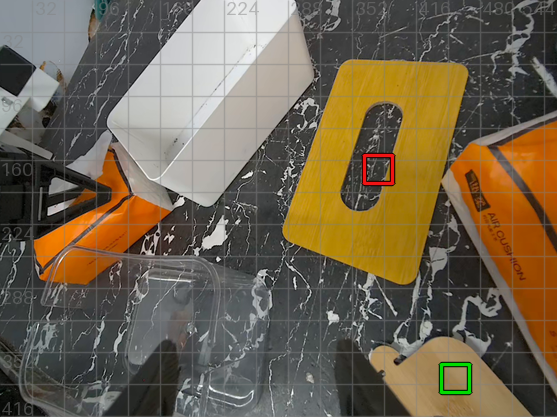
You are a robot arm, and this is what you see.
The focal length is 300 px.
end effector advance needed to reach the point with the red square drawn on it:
20.6 cm
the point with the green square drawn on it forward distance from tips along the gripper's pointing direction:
7.1 cm
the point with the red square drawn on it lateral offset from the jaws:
right 11.7 cm
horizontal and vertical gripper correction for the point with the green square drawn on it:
right 14.2 cm, then down 12.4 cm
